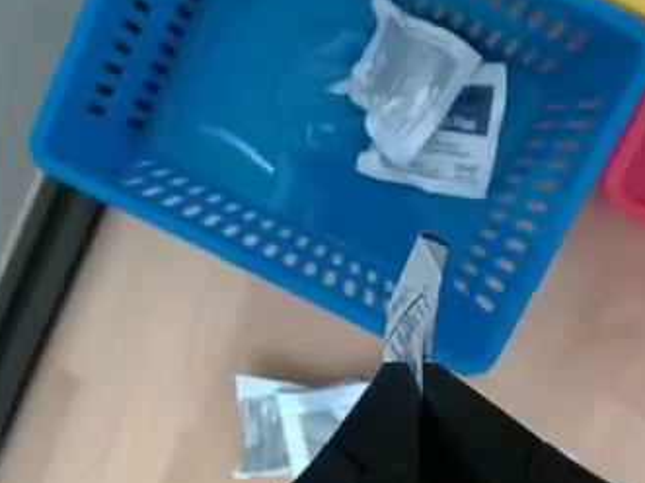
(1) Is the blue tray at pixel [184, 174] nearer the camera than the spot at [384, 396], or is it the reverse?
Solution: spot at [384, 396]
(2) What depth would a depth sensor at the camera report for the spot at [209, 260]? Measure in cm.
Solution: 24.1
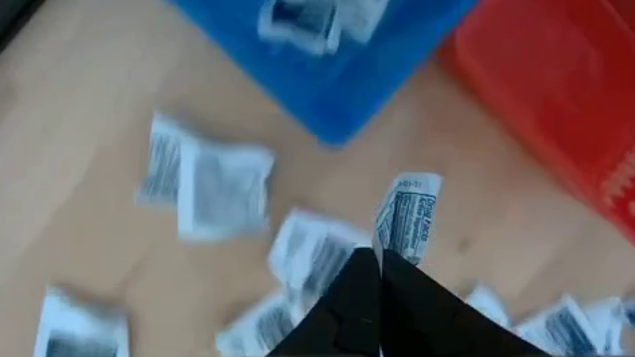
(3) Is the spot at [540, 284] nearer the camera than the table at pixel [61, 101], or is it the reverse?
Solution: table at pixel [61, 101]
(4) What depth would a depth sensor at the camera report for the blue tray at pixel [328, 92]? Measure in cm.
Solution: 22.2
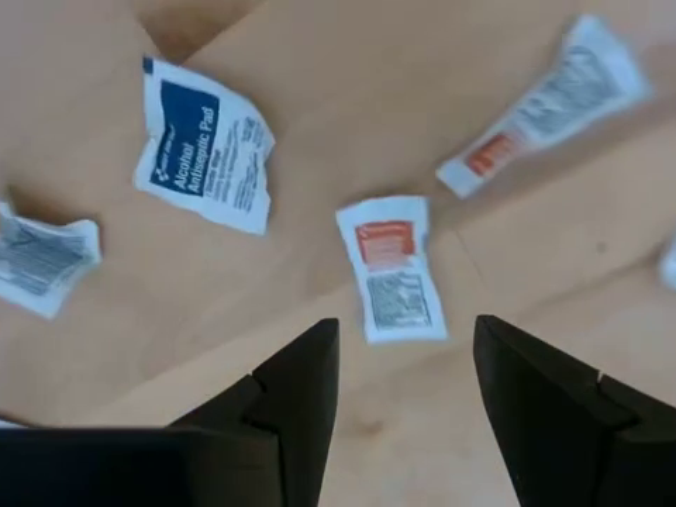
(5) Is the spot at [262, 403] nearer the camera than the small white orange-marked packet at pixel [393, 268], or is it the reverse?
Solution: spot at [262, 403]
(6) What depth would a depth sensor at the camera report for the spot at [90, 272]? Measure in cm.
Solution: 18.4
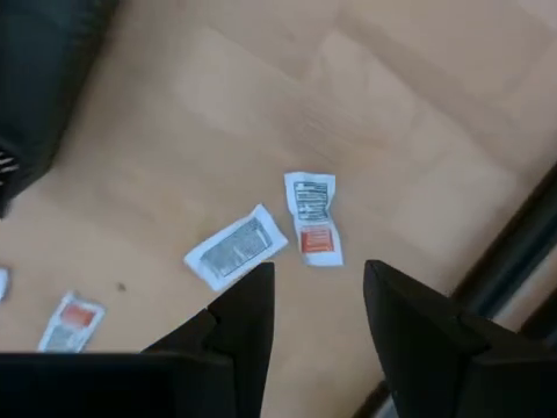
(7) Is the spot at [265, 312] nearer the camera than the spot at [259, 79], or is it the reverse?
Solution: spot at [265, 312]
(8) What depth would a depth sensor at the camera report for the spot at [17, 276]? Measure in cm.
Solution: 25.6
